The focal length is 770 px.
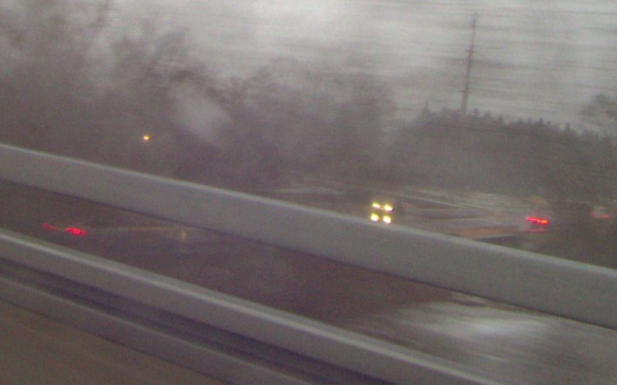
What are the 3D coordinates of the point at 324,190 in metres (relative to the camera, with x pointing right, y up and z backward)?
(0.12, 0.02, -6.58)

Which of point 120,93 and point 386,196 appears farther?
point 120,93

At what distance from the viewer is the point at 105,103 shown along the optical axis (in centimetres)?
764

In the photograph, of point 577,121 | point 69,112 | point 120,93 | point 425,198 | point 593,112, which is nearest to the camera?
point 577,121

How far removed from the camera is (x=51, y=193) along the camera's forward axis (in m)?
3.85

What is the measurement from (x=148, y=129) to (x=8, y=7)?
4.34 m

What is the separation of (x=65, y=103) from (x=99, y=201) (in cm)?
424

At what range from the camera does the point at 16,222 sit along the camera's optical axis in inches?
295

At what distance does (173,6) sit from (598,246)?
4209 mm

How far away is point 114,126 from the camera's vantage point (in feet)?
23.7

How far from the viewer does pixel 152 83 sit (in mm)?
7947

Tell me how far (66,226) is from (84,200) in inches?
156

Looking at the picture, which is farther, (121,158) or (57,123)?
(57,123)

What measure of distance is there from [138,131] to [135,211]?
379 centimetres

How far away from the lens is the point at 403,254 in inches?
240

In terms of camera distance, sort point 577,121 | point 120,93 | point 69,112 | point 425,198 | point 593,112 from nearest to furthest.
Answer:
point 577,121
point 593,112
point 425,198
point 69,112
point 120,93

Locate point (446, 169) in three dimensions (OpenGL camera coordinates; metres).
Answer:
(1.14, 0.20, -6.72)

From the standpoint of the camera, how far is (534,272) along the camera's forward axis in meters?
6.43

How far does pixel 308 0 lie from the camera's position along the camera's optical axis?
7.54 m

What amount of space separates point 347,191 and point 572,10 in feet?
7.61

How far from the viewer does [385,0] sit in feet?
25.2

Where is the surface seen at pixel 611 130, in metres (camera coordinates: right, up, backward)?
(2.52, 0.52, -6.82)

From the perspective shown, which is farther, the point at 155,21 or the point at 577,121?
the point at 155,21
